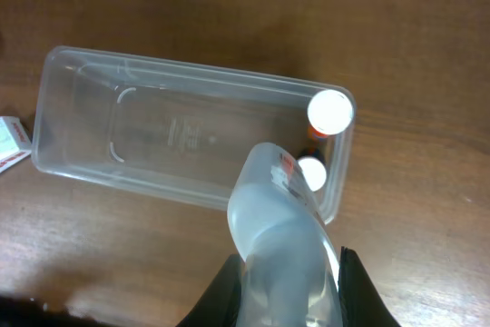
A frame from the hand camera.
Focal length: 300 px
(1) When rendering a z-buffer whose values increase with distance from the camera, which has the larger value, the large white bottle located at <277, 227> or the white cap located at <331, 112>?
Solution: The white cap
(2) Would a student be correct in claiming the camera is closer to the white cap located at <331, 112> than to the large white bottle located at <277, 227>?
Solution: No
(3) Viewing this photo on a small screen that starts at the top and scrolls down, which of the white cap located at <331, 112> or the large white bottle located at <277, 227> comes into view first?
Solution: The white cap
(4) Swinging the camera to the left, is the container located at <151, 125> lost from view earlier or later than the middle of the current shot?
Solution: Later
